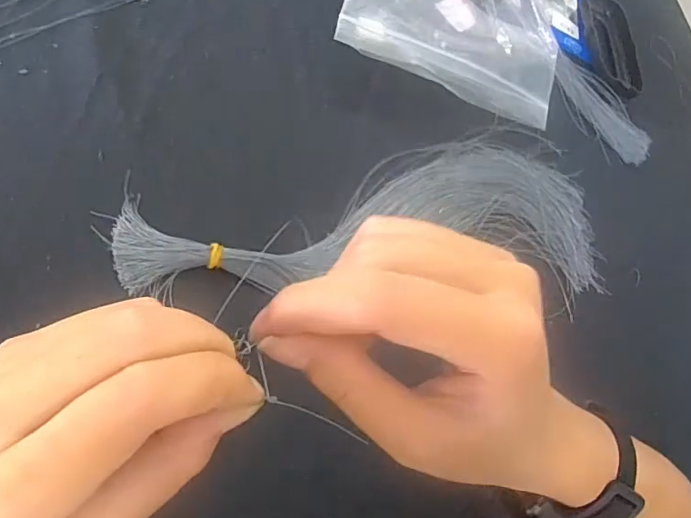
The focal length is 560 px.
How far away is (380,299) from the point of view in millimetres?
140

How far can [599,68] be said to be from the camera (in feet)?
1.40

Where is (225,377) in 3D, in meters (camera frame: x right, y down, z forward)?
(-0.027, 0.027, 0.124)

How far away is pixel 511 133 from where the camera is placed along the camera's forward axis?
1.262ft

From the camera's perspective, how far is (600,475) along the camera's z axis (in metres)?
0.22

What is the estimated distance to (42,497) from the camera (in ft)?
0.36

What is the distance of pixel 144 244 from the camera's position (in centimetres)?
27.6

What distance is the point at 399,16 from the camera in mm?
342

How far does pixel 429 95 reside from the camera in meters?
0.37

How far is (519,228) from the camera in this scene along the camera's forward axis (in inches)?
14.18
